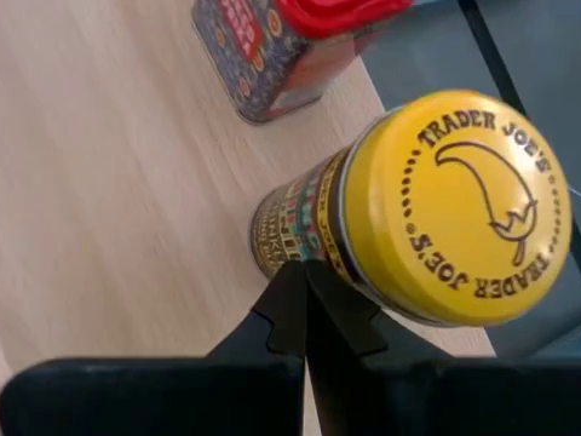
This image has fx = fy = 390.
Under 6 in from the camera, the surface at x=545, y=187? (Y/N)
Y
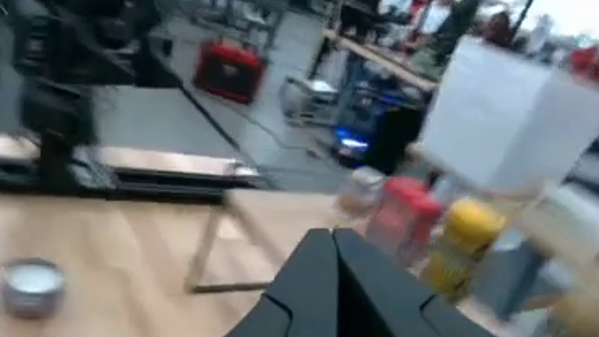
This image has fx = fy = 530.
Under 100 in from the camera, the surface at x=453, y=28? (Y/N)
N
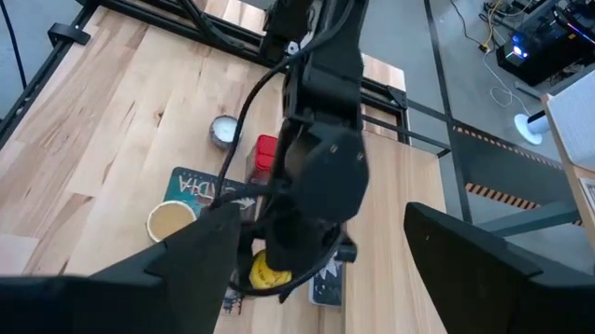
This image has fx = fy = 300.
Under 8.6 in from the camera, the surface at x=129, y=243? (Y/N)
N
